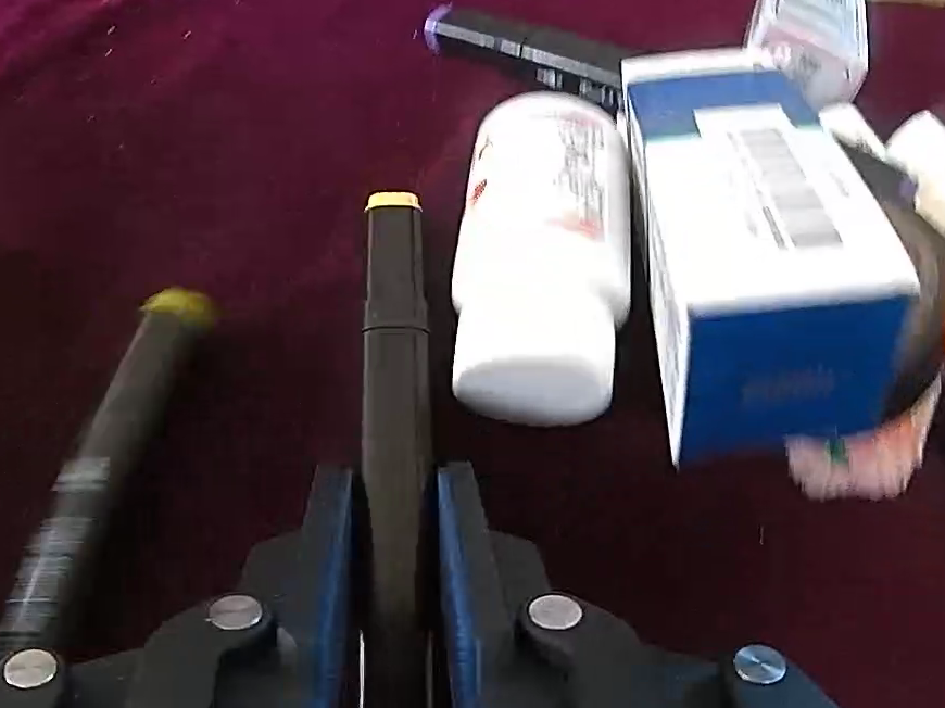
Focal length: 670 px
If the blue-and-white carton at 771,247 were knocked straight sideways toward the closer of the photo's left and right edges, which edge would it head for, right or left?
right
If the blue-and-white carton at 771,247 were nudged away from the picture's centre line, which way would it travel, left or right?
right
